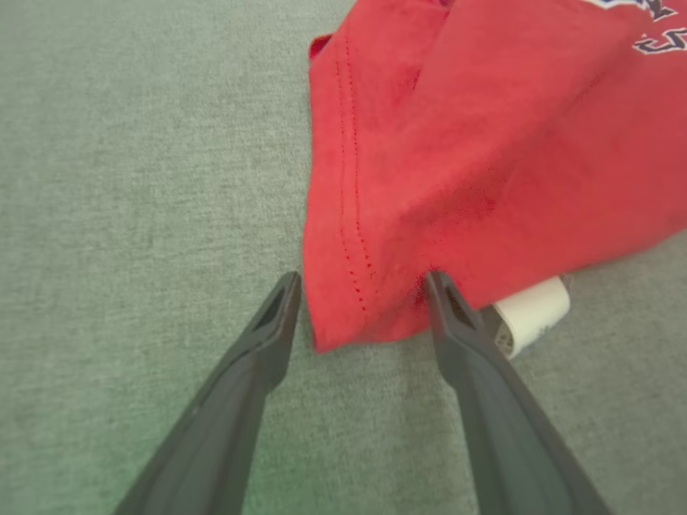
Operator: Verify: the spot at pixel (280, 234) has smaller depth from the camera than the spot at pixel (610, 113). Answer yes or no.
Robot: yes
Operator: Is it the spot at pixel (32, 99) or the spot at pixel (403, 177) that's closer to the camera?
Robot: spot at pixel (403, 177)
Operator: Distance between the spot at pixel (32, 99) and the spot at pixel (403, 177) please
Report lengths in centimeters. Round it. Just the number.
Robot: 16
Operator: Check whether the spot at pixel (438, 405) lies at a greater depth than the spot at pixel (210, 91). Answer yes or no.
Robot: no
